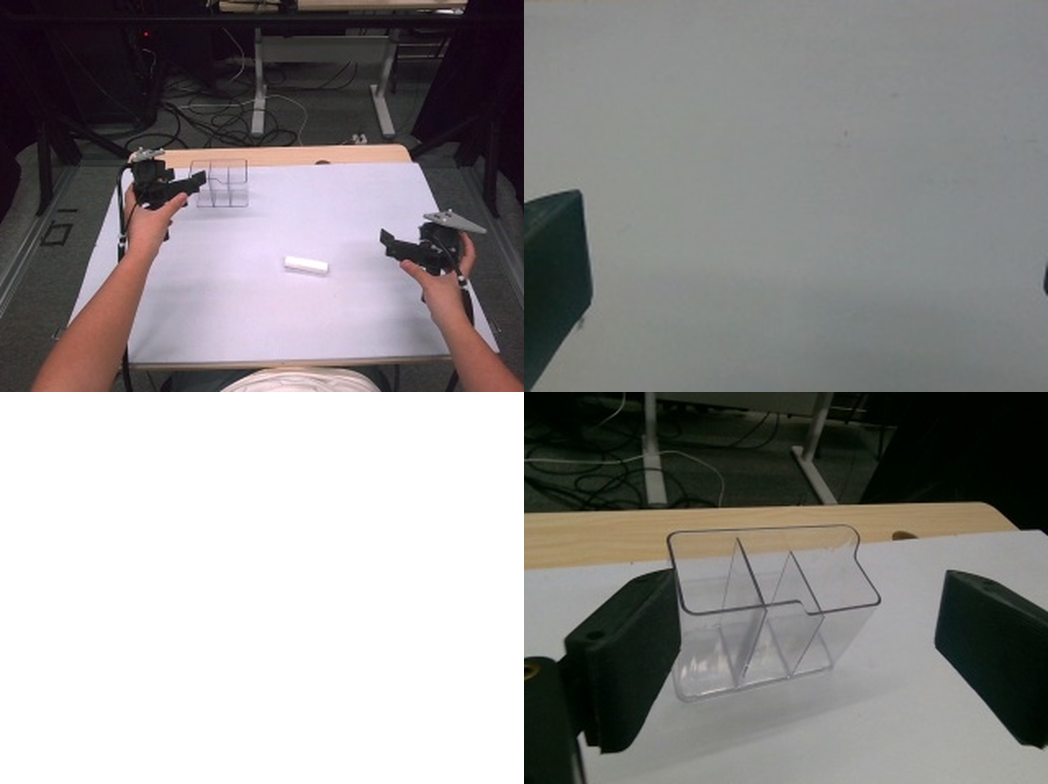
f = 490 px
Query: Who is nearer to the camera, the point at (x=705, y=359) or the point at (x=599, y=228)? Answer in JSON.
Result: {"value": "point at (x=705, y=359)"}
Query: Checking: how far is the point at (x=893, y=275) from the point at (x=957, y=268), in centimetres? Answer in JSON.
Result: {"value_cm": 2.8}
Query: I'm wondering how far the point at (x=698, y=343) is from the point at (x=718, y=339). [centimetres] Answer in JSON.
Result: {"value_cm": 0.8}
Query: please estimate depth for the point at (x=698, y=343)
[centimetres] Answer in JSON.
Result: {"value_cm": 20.0}
Query: So how far away from us is the point at (x=835, y=390) in this picture, in centimetres? Answer in JSON.
Result: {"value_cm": 18.3}
Query: Report the point-to-point distance between the point at (x=835, y=390) and the point at (x=599, y=228). [centimetres] Answer in JSON.
Result: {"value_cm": 13.9}
Query: Say the depth of the point at (x=718, y=339). [centimetres] Answer in JSON.
Result: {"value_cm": 20.0}
Query: distance from camera to the point at (x=957, y=268), in centimetres? Answer in JSON.
Result: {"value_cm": 21.1}
